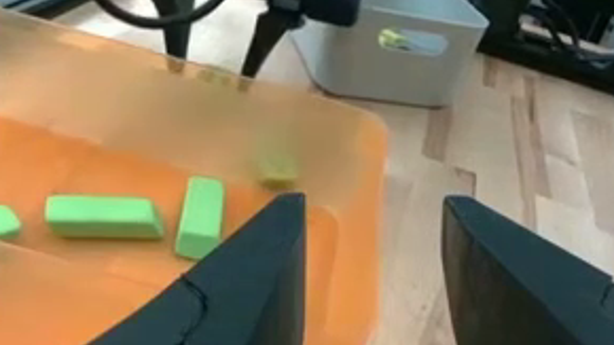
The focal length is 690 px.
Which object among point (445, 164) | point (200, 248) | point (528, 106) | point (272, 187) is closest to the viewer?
point (200, 248)

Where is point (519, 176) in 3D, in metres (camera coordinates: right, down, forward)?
(0.149, 0.002, 0.480)

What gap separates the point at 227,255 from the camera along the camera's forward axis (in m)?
0.084

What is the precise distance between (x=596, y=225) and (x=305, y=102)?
22.0 centimetres

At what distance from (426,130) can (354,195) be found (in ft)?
0.497

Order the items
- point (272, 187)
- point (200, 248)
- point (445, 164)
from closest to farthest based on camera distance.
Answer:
point (200, 248)
point (272, 187)
point (445, 164)

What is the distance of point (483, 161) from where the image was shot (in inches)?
19.16

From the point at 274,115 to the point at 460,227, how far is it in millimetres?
285

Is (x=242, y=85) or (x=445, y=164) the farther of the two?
(x=445, y=164)

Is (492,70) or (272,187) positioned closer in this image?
(272,187)

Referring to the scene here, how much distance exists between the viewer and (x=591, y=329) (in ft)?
0.216

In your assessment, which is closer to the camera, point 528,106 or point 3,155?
point 3,155

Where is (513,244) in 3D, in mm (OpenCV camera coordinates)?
(26, 9, 87)

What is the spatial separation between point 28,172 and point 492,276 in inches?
12.69

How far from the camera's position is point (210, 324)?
6.7 cm

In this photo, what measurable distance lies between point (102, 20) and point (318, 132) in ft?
0.817

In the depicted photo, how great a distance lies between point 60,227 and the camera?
319 millimetres

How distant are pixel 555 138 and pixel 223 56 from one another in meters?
0.272

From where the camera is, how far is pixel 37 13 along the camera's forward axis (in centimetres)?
49.6

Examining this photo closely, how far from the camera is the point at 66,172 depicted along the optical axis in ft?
1.200

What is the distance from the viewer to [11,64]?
373 mm

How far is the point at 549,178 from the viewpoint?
490mm

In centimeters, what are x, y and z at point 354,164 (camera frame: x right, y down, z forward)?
(2.6, -0.5, 37.6)
